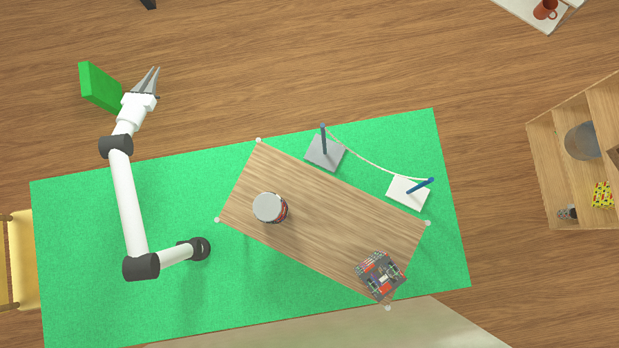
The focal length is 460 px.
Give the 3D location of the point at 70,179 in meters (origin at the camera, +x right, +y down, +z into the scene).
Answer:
(-0.848, 0.018, 1.637)

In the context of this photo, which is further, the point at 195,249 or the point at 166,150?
the point at 166,150

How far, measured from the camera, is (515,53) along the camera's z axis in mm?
2501

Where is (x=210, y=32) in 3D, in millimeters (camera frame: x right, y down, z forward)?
(-561, -803, 2604)

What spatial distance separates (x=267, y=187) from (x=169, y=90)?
161.3cm

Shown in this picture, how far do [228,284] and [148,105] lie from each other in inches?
25.78

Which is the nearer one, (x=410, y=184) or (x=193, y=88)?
(x=410, y=184)

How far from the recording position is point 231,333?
228.1 centimetres

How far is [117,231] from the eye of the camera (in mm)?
1604

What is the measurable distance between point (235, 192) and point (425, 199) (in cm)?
68.2

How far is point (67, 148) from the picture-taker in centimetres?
255.6

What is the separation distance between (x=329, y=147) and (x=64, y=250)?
992mm

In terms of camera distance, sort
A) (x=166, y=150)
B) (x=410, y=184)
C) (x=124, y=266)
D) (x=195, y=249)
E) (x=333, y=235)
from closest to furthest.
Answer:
(x=124, y=266) < (x=333, y=235) < (x=195, y=249) < (x=410, y=184) < (x=166, y=150)

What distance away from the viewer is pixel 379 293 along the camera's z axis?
94.7cm

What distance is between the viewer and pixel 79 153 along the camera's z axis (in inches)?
100.37

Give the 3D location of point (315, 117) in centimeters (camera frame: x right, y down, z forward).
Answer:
(3.2, -30.7, 250.9)

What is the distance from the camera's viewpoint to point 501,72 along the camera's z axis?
249.1cm

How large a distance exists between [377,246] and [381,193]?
43.8 cm

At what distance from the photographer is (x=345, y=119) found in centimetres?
250.0

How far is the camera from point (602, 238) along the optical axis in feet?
7.720

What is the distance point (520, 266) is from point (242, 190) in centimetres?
176.0

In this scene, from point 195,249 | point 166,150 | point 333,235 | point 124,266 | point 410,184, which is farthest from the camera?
point 166,150

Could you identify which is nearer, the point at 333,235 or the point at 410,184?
the point at 333,235
